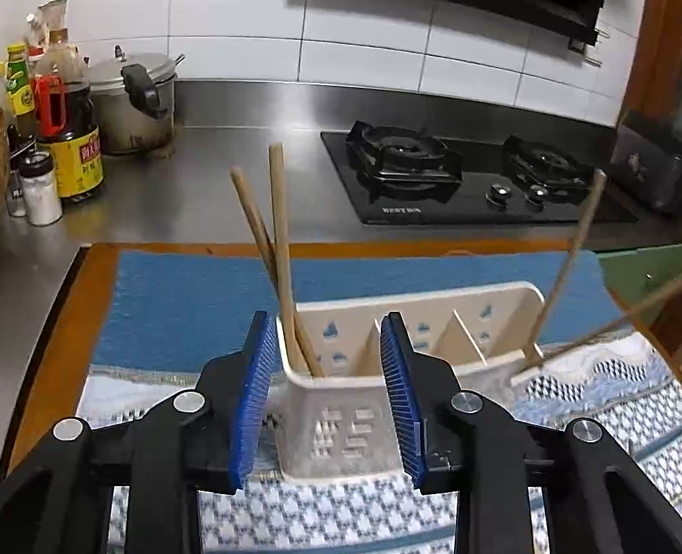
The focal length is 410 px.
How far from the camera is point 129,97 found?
2.090ft

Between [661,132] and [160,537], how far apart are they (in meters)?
1.27

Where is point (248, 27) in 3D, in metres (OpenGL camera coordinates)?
(-0.218, 0.581, -0.817)

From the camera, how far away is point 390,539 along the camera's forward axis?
264 mm

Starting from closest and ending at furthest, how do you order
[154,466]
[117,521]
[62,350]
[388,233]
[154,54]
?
[154,466] → [117,521] → [62,350] → [388,233] → [154,54]

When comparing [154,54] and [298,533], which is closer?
[298,533]

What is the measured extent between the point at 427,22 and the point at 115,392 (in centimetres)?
103.6

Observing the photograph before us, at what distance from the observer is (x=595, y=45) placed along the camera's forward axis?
99.3 cm

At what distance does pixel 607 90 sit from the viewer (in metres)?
1.11

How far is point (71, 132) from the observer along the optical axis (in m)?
0.52

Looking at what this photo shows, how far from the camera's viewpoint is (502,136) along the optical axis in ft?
3.64

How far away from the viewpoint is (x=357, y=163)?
2.776 feet

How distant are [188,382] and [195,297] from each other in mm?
109

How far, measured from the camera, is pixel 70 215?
55.6 centimetres

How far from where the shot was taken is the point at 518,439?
70mm

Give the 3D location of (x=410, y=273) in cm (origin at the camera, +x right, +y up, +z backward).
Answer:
(8.7, 0.4, -50.8)

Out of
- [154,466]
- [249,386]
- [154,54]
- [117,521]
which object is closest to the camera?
[154,466]

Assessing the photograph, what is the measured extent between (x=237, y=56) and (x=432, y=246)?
66.2cm

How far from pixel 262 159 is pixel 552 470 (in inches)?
32.21

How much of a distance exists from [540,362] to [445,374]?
0.22m

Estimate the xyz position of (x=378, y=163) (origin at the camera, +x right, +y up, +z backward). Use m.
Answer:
(0.077, 0.226, -0.802)

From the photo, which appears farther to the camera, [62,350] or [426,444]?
[62,350]

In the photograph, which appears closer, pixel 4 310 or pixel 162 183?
pixel 4 310
